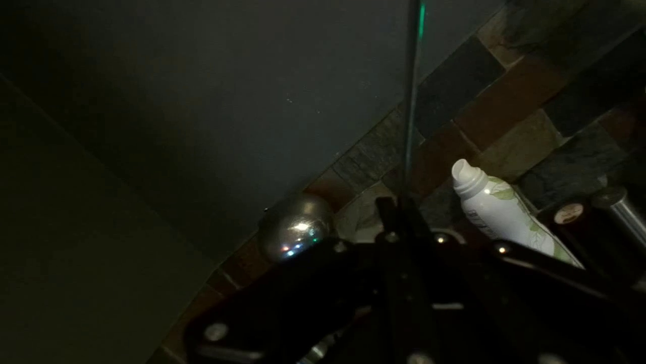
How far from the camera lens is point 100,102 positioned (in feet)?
1.553

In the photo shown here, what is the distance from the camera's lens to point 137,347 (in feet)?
1.260

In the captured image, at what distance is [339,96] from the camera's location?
41.0 centimetres

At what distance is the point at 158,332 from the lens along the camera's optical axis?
40.9 centimetres

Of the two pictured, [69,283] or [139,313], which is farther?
[139,313]

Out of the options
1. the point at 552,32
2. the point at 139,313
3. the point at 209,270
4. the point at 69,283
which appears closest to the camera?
the point at 552,32

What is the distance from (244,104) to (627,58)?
1.263 ft

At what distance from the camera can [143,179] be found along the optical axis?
0.501 metres

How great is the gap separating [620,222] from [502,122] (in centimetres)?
14.9

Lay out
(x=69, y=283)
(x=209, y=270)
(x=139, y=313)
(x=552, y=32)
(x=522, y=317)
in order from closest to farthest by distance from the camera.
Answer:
(x=522, y=317) < (x=552, y=32) < (x=69, y=283) < (x=139, y=313) < (x=209, y=270)

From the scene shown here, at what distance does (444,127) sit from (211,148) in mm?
280

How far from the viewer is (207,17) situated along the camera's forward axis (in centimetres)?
41.3

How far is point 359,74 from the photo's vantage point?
15.65 inches

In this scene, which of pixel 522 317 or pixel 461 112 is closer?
pixel 522 317

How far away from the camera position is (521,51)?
355mm

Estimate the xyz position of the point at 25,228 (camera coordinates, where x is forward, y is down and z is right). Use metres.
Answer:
(0.384, 0.047, -0.311)

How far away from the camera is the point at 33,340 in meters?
0.328

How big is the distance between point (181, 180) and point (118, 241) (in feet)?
0.344

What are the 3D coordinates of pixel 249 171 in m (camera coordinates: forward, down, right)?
(0.466, -0.016, -0.096)

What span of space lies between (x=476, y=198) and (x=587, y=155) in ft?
0.413

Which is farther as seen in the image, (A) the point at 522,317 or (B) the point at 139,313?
(B) the point at 139,313

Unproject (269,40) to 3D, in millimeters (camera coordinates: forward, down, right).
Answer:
(407, -158, -62)

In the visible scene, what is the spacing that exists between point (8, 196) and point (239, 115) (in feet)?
0.844
